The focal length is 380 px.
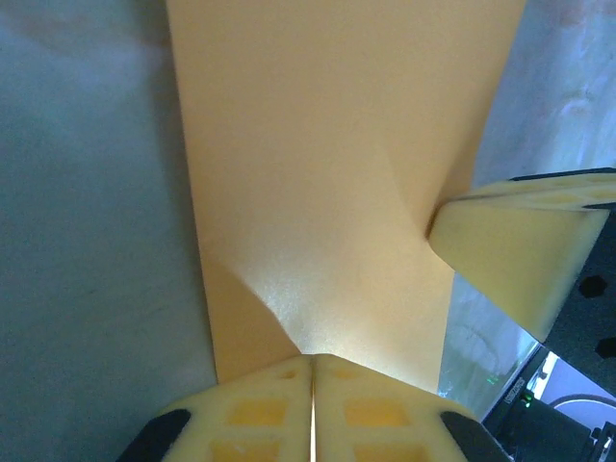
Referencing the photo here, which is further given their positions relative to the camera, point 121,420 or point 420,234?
point 420,234

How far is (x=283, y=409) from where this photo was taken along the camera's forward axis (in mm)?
66

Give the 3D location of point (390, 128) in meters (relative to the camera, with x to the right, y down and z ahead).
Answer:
(0.018, -0.023, 0.084)

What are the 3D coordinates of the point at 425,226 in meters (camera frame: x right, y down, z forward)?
(0.036, -0.001, 0.114)

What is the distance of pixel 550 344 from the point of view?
0.309 ft

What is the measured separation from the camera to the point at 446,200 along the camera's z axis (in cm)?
11.7

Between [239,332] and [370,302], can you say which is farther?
[370,302]

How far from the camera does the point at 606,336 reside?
90 millimetres

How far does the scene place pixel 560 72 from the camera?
0.15 metres

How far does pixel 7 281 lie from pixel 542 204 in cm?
10.9

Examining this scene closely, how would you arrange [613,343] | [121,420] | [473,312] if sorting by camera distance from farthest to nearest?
1. [473,312]
2. [613,343]
3. [121,420]

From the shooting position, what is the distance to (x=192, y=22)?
47mm

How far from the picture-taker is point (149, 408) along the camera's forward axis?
0.209 feet

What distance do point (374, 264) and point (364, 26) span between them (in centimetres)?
5.6

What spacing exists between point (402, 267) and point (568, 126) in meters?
0.14

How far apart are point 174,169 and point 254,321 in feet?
0.12

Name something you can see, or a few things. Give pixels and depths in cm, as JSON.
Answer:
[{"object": "paper", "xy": [327, 173], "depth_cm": 7.5}]

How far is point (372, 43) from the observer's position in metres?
0.07
